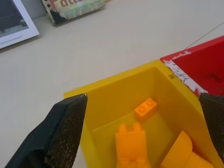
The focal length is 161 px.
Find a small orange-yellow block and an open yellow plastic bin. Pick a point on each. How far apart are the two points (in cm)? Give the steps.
Small orange-yellow block: at (146, 108), depth ~ 20.9 cm
Open yellow plastic bin: at (171, 92), depth ~ 17.5 cm
Gap in the image plane ~ 3.3 cm
Depth gap = 20.9 - 17.5 = 3.4 cm
Distance = sqrt(gap in the image plane**2 + depth gap**2) = sqrt(3.3**2 + 3.4**2) = 4.7 cm
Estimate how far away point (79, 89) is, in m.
0.169
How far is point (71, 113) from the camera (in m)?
0.075
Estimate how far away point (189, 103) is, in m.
0.151
